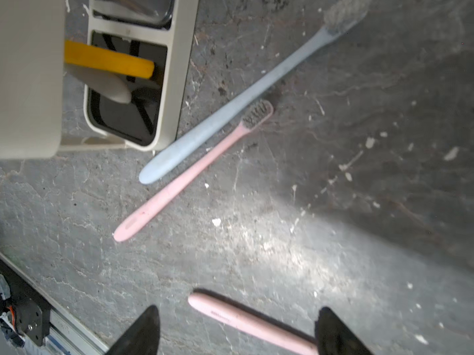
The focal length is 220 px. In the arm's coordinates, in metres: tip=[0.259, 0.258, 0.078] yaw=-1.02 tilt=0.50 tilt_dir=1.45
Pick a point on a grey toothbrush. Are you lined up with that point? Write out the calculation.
Grey toothbrush: pixel (350, 10)
Where the gripper would land: (280, 251)
Gap right in the image ≈ 0.034 m
Gap up in the image ≈ 0.133 m
Image right, in the arm's axes = (cos(yaw), sin(yaw)) = (cos(-1.02), sin(-1.02)) = (0.523, -0.852)
Image up, in the arm's axes = (-sin(yaw), cos(yaw)) = (0.852, 0.523)
Move = gap right · image right + gap up · image up = 0.034 · (0.523, -0.852) + 0.133 · (0.852, 0.523) = (0.131, 0.041) m
New position = tip + move = (0.259, 0.258) + (0.131, 0.041) = (0.390, 0.299) m
Distance to move = √(0.131² + 0.041²) = 0.137 m
Lined up (within 0.02 m)? 0.137 ≥ 0.02, so no
